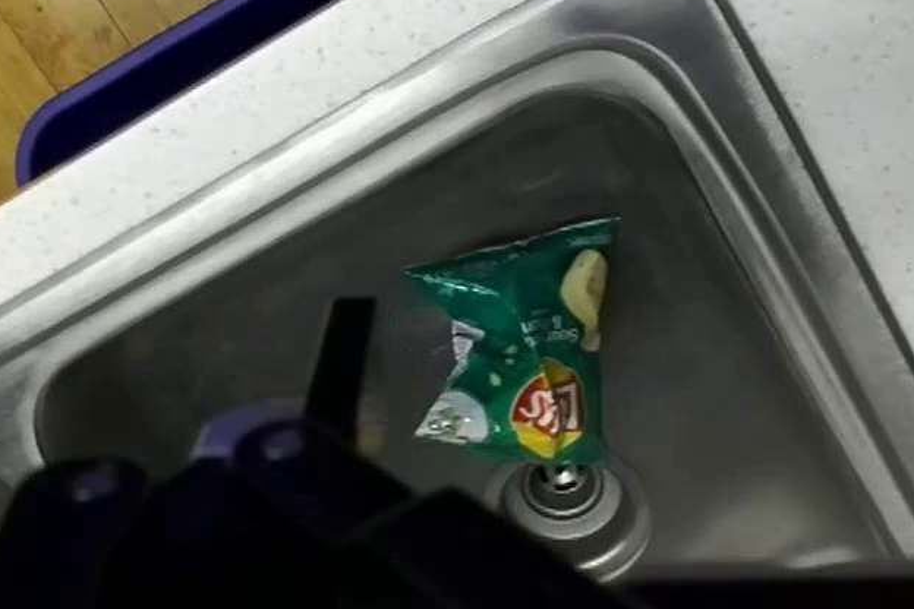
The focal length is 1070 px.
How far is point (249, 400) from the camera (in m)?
0.674
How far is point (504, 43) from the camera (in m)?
0.465
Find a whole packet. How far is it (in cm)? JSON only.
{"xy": [530, 341], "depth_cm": 58.5}
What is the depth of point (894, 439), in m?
0.529
